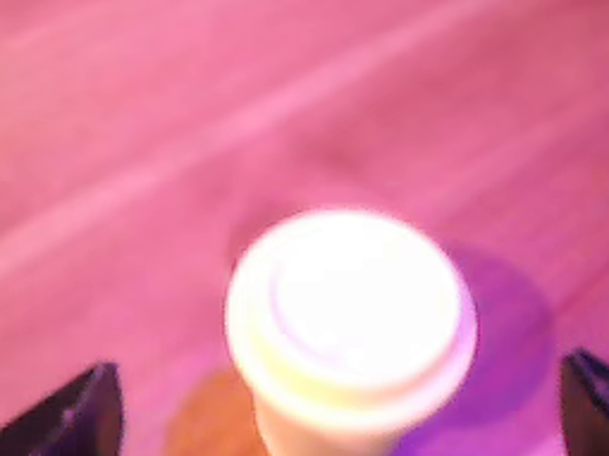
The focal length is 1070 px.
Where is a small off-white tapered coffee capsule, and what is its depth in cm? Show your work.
Location: (347, 337)
Endpoints: (244, 379), (468, 296)
Apparent span = sqrt((468 - 244)^2 + (379 - 296)^2) = 239 px
Real span: about 3.5 cm
Distance from the camera = focal length * real span / apparent span = 1070 * 3.5 / 239 = 15.7 cm
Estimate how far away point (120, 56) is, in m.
0.24
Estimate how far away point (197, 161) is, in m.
0.23
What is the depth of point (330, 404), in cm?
15.1
